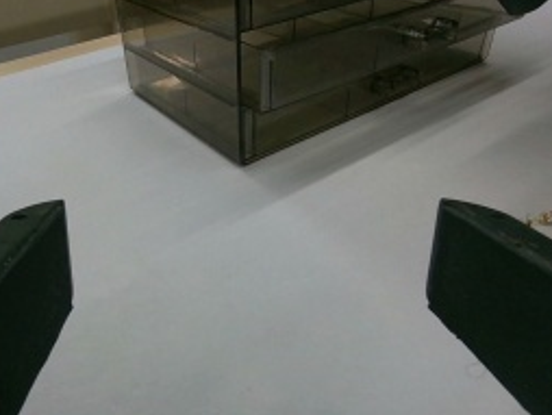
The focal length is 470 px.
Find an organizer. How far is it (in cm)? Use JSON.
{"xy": [290, 27], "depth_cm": 23.2}
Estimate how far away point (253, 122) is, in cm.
24.5
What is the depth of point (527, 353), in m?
0.063
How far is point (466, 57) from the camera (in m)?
0.342
